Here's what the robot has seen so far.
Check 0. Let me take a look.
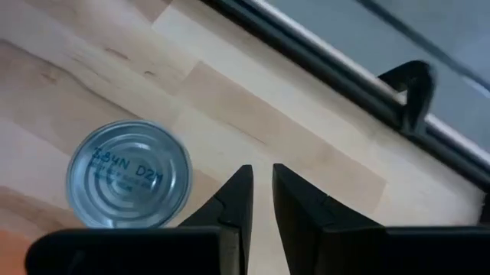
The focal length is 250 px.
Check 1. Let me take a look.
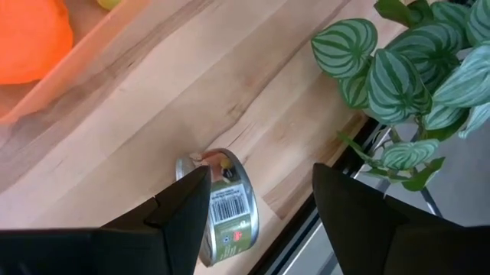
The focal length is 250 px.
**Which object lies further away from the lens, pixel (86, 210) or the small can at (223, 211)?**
pixel (86, 210)

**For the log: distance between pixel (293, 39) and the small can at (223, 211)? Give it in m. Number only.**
0.210

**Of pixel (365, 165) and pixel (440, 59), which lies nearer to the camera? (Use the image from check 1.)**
pixel (440, 59)

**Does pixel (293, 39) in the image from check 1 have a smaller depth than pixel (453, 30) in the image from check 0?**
Yes.

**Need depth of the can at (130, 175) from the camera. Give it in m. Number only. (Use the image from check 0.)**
0.176

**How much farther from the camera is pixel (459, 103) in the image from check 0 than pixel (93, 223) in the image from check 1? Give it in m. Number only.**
1.170

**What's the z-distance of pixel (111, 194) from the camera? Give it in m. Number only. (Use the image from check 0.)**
0.171

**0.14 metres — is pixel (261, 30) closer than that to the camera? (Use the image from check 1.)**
No.

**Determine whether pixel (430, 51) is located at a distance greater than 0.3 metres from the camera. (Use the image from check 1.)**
No.

